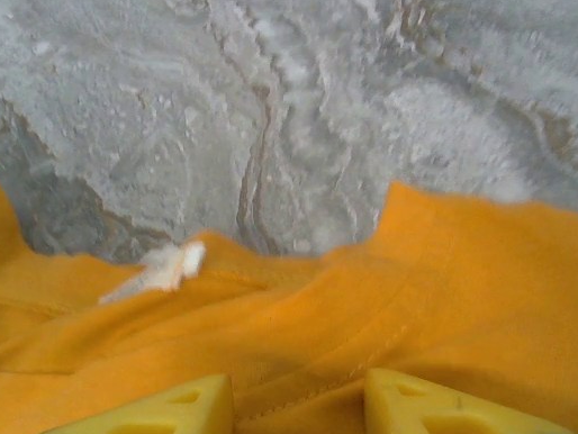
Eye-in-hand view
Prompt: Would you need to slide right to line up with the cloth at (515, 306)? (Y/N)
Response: Y

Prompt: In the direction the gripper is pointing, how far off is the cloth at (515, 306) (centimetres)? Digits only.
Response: 1.3

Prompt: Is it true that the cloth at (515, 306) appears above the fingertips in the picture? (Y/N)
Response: Y

